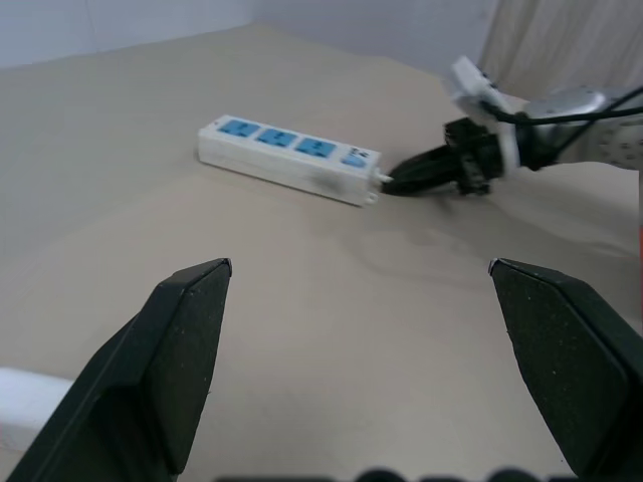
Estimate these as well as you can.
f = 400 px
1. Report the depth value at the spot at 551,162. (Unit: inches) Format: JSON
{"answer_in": 13.6}
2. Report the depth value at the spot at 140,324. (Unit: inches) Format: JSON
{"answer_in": 2.6}
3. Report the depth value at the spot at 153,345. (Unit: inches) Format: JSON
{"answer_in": 2.5}
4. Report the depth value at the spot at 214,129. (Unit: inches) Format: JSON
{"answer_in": 16.0}
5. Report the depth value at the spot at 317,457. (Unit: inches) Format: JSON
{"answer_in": 7.7}
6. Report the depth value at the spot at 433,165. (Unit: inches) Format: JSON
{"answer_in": 14.9}
